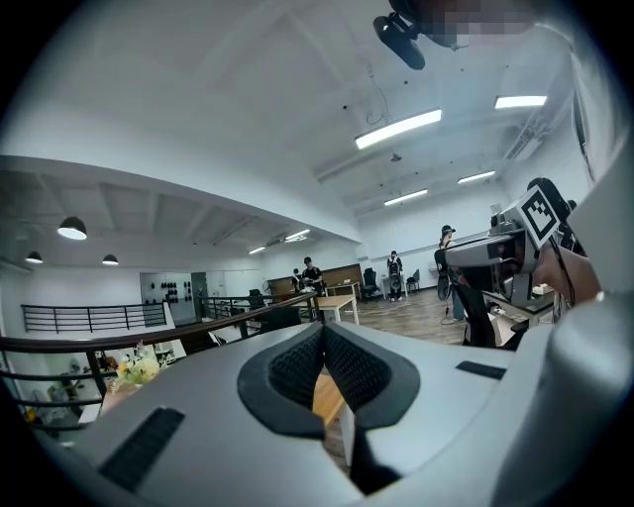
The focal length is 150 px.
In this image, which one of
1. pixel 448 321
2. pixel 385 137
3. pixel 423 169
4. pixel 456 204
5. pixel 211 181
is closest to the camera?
pixel 211 181

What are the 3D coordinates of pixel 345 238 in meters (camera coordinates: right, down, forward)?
(0.754, -0.391, 4.418)

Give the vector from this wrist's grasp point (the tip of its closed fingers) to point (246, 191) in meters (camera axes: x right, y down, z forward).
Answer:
(-0.906, -0.781, 1.537)

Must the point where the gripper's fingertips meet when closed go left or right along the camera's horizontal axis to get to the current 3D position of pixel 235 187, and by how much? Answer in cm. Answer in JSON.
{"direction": "left", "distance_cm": 98.3}

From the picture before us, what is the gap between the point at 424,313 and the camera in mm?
2917

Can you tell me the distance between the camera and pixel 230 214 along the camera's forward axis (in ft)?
14.32

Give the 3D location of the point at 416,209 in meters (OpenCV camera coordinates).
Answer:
(3.598, -1.561, 4.921)

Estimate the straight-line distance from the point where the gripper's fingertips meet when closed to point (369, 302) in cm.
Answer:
563.7

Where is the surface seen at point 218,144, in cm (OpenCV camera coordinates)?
(-121.2, -128.3, 135.7)

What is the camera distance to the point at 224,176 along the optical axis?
1.41m

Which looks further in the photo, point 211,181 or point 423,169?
point 423,169

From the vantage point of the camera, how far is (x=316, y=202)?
126.17 inches

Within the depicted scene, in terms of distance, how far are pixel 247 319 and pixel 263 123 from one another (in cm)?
286.7

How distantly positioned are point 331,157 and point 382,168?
1.51 metres

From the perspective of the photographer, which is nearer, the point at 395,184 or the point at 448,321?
the point at 448,321

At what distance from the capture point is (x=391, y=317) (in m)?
3.27

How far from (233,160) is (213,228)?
14.946 feet

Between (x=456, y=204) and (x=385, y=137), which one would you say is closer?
(x=385, y=137)

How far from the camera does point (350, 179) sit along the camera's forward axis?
12.791 feet

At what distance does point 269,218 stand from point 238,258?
5.38 metres

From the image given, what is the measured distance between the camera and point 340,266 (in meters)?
6.33

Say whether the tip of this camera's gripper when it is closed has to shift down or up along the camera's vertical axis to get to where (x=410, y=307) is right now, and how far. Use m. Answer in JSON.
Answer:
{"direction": "down", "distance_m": 1.494}

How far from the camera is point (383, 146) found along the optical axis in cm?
258.1

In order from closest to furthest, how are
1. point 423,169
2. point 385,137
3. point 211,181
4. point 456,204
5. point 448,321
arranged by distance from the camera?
point 211,181 → point 385,137 → point 448,321 → point 423,169 → point 456,204

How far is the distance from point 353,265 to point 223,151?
18.644 feet

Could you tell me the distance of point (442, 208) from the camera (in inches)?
175.89

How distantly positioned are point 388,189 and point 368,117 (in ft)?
9.19
